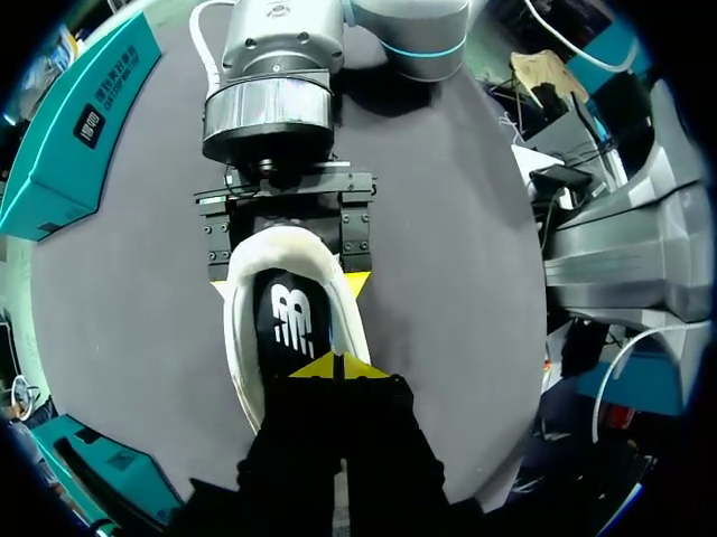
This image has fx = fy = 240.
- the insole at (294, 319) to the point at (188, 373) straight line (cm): 14.7
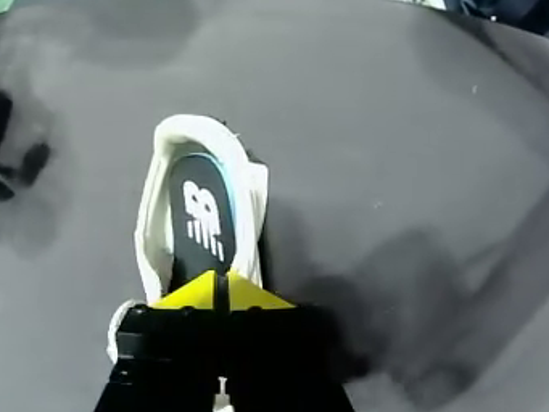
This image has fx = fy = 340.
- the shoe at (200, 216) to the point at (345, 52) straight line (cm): 23.9
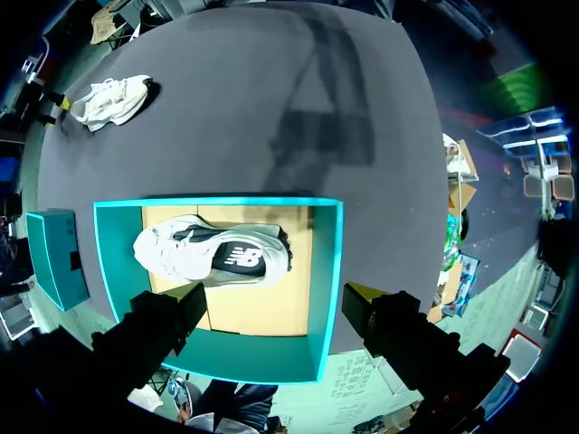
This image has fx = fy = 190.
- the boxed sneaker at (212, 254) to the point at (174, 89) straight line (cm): 37.9
